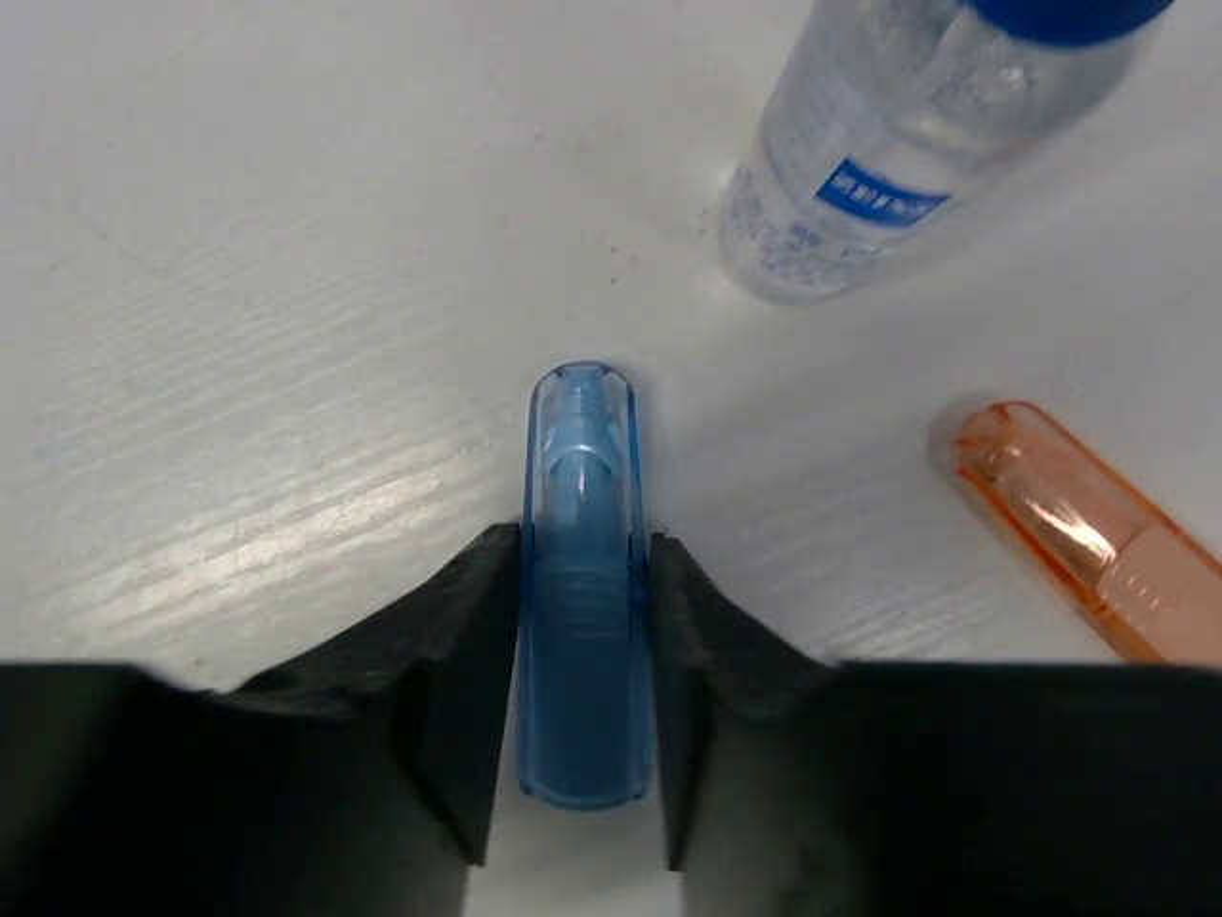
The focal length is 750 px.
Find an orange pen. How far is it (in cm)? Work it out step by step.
Pixel: (1138, 577)
Edges: (1054, 581), (1140, 494)
Apparent size = √((1140 - 1054)² + (581 - 494)²) = 122 px
True size ≈ 2.3 cm
Depth = focal length · true size / apparent size = 750 · 2.3 / 122 = 14.1 cm
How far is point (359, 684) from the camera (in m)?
0.073
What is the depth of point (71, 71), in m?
0.149
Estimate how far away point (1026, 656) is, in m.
0.155
